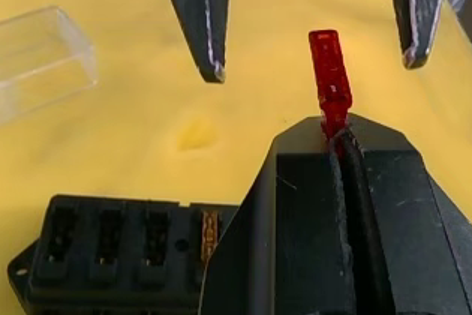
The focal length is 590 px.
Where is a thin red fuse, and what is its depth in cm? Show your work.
Location: (330, 78)
Endpoints: (324, 30), (340, 129)
Size in pixels = √((340 - 324)² + (129 - 30)²) = 100 px
True size ≈ 1.4 cm
Distance from the camera = focal length × true size / size in pixels = 590 × 1.4 / 100 = 8.3 cm
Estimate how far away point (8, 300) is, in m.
0.19
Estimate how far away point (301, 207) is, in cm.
6.8
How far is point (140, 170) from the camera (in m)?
0.23
